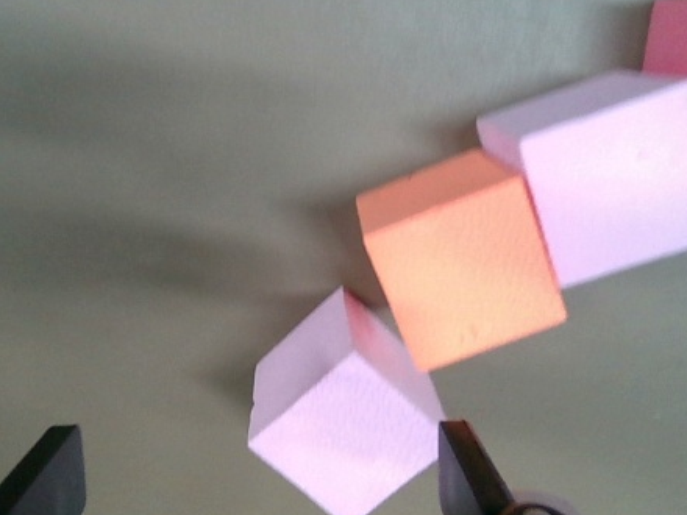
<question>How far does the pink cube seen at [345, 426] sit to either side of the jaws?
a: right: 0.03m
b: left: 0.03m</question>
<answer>a</answer>
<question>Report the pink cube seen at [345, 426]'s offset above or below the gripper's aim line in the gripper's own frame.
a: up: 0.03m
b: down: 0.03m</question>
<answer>b</answer>
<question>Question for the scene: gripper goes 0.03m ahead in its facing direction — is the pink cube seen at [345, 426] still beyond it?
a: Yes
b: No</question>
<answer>a</answer>
